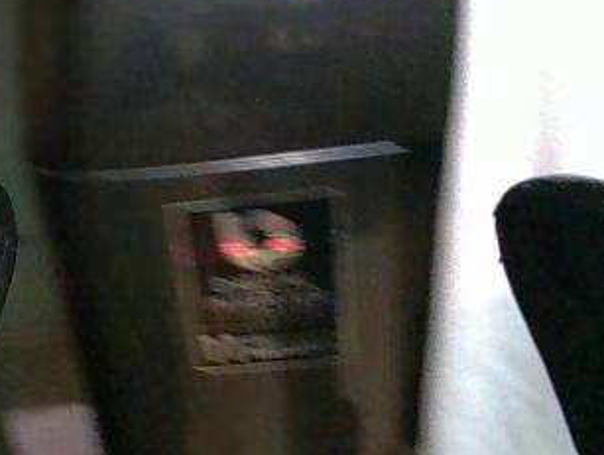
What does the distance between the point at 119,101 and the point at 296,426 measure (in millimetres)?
121

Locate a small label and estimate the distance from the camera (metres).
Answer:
(250, 280), 0.234 metres

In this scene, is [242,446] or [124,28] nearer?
[124,28]

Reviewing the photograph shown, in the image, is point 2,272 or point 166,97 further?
point 166,97

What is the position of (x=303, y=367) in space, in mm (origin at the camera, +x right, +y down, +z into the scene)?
(0, 42, 253)

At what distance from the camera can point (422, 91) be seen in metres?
0.214

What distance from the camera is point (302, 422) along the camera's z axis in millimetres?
265

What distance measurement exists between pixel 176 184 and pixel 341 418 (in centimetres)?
9.8

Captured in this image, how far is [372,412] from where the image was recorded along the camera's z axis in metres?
0.267

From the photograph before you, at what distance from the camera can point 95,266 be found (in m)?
0.228

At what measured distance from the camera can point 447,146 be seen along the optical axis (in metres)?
0.222

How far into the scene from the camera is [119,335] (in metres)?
0.240

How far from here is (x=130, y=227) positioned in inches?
8.77

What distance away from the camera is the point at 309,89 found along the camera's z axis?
0.697ft

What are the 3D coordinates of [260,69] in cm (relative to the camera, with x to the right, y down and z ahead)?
(-1.1, -4.2, 21.0)

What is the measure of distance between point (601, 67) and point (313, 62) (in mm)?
71

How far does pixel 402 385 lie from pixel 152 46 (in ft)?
0.432

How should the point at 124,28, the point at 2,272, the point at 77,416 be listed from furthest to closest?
the point at 77,416
the point at 124,28
the point at 2,272
